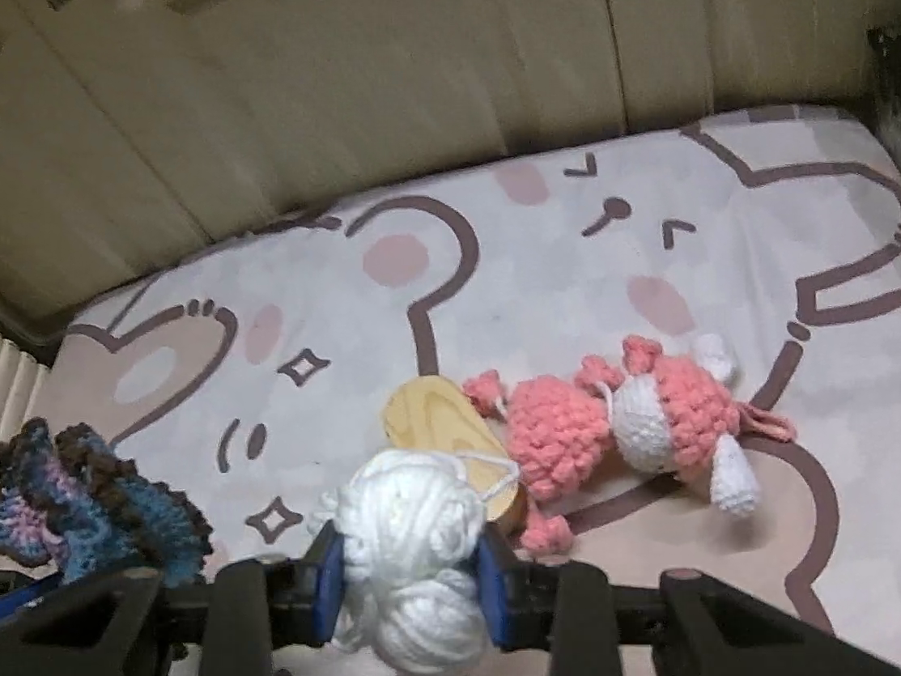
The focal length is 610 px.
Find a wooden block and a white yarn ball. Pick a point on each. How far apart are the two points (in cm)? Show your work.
Wooden block: at (427, 414), depth ≈ 30.4 cm
White yarn ball: at (410, 517), depth ≈ 12.9 cm
Difference in the image plane ≈ 1.6 cm
Depth difference = 30.4 − 12.9 = 17.5 cm
Distance = √(difference in the image plane² + depth difference²) = √(1.6² + 17.5²) = 17.6 cm
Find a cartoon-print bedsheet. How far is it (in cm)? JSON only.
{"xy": [248, 371], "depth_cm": 39.6}
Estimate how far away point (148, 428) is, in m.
0.41
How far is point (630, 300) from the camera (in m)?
0.32
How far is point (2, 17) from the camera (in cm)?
27.7
